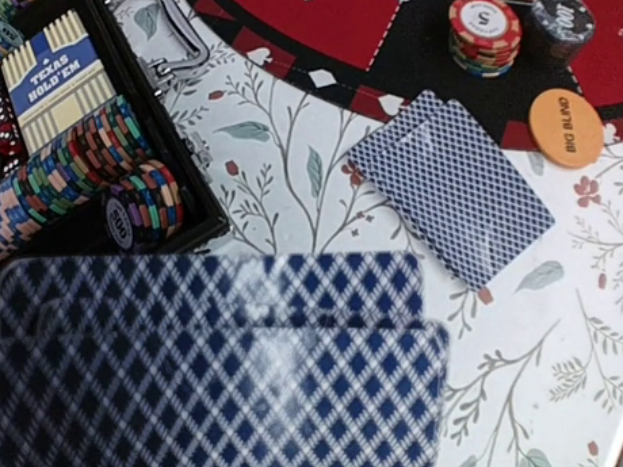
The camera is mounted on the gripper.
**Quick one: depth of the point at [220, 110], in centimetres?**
26 cm or so.

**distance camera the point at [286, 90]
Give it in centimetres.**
Estimated at 25 cm.

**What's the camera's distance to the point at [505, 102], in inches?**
Roughly 9 in from the viewpoint.

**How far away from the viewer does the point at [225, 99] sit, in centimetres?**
It's 26 cm away.

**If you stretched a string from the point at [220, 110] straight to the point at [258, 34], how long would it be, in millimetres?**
They're about 57 mm apart.

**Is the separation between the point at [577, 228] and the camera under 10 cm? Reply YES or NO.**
NO

